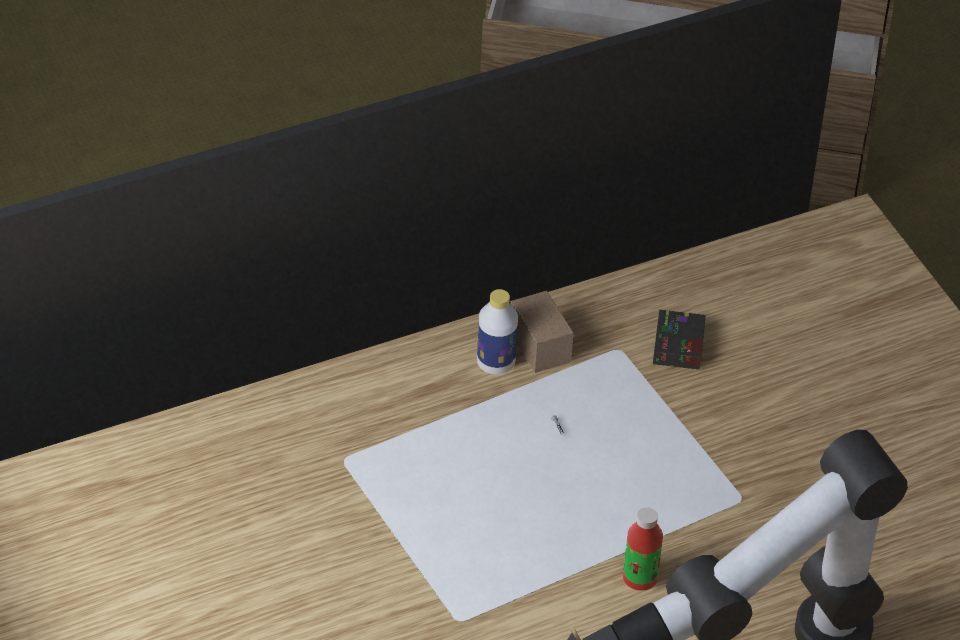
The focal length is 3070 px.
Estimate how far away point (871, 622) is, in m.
4.439
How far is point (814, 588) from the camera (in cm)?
437.3
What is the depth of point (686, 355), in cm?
480.4
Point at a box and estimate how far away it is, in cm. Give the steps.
Position in the image: (679, 339)
Endpoints: (656, 336), (702, 342)
Size in pixels = √((702 - 656)² + (342 - 336)²) = 46 px
Actual size ≈ 7.2 cm
Distance = focal length · actual size / size in pixels = 3070 · 7.2 / 46 = 480.5 cm
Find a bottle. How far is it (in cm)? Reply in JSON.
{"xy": [643, 551], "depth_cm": 444.5}
